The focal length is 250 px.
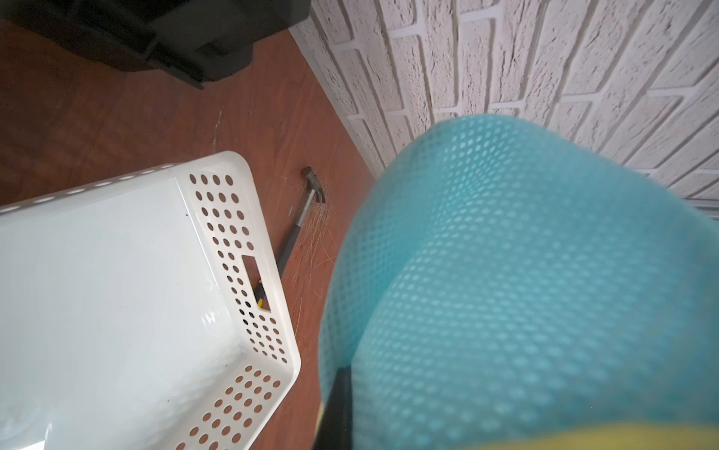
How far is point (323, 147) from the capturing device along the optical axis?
448 millimetres

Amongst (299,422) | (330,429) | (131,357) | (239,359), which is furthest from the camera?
(299,422)

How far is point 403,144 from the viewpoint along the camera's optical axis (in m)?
0.557

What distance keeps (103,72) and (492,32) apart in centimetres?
40.6

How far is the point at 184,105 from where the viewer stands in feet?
0.789

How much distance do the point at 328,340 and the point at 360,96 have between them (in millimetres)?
463

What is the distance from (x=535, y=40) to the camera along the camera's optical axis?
1.032ft

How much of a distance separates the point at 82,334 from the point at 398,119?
0.504 m

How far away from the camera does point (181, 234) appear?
247 millimetres

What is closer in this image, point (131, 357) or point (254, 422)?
point (131, 357)

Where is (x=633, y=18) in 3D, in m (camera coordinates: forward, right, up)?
(0.272, 0.300, 0.216)

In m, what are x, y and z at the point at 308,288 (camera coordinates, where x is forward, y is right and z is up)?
(0.447, -0.081, -0.093)

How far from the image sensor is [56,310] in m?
0.178

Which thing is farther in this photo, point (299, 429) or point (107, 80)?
point (299, 429)

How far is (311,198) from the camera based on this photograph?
16.62 inches

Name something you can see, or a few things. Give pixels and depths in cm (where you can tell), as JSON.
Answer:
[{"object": "hammer", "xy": [299, 218], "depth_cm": 40.0}, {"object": "mesh", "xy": [525, 293]}]

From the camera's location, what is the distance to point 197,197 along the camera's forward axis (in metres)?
0.244

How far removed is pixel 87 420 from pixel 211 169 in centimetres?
21.0
